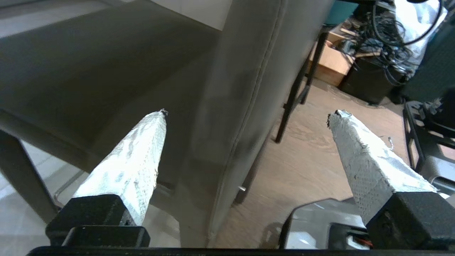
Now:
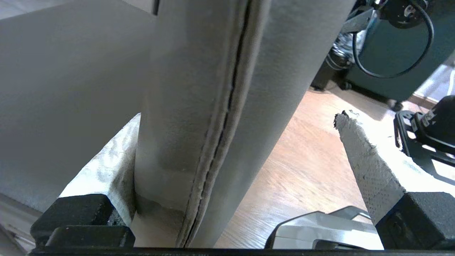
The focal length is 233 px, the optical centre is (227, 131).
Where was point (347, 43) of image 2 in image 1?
[408, 60]
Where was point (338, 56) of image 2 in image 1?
[398, 72]
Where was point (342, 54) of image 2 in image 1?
[402, 70]
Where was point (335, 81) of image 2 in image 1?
[388, 96]
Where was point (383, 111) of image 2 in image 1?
hidden
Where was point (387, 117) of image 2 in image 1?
hidden
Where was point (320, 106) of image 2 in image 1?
[377, 122]
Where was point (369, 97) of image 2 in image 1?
hidden
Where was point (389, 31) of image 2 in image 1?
out of view
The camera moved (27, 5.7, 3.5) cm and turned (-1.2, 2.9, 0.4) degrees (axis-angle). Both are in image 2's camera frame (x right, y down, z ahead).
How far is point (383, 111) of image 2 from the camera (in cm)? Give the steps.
Match in image 1: hidden, so can't triangulate
Depth by eye ≈ 150.8 cm
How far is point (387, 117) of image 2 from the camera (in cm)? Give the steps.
Match in image 1: hidden, so can't triangulate
Depth by eye ≈ 147.5 cm
